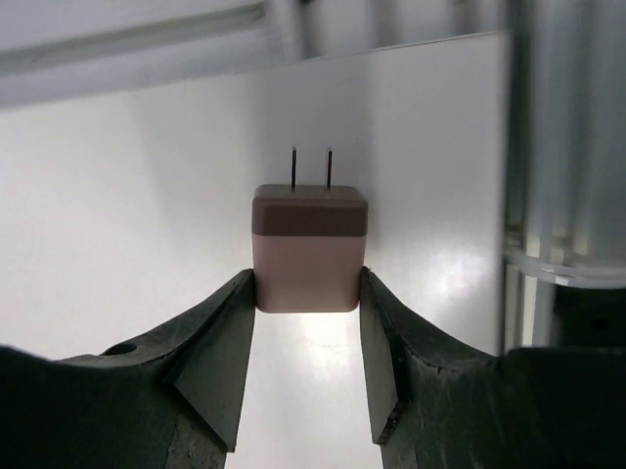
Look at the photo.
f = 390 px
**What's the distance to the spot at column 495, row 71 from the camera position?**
13.7 centimeters.

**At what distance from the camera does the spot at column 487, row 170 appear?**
14.9 centimeters.

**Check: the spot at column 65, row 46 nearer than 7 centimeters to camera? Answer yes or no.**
No.

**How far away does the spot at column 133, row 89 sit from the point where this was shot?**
15.3 centimeters.

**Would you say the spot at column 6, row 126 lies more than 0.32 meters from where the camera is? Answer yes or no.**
No.

